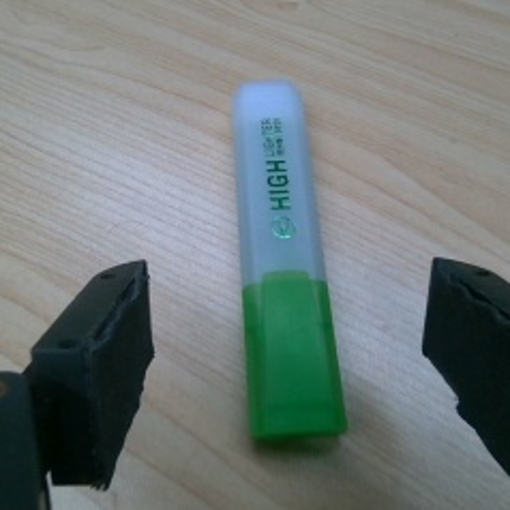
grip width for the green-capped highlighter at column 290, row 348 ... 2 centimeters
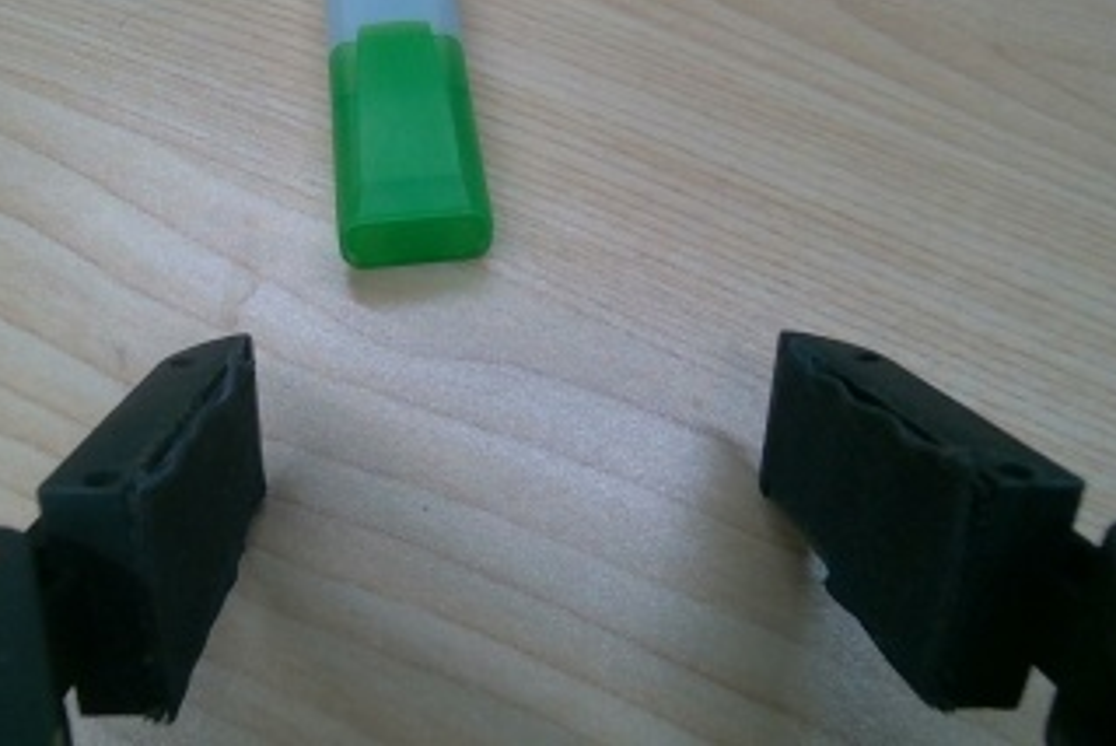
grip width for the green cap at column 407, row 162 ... 2 centimeters
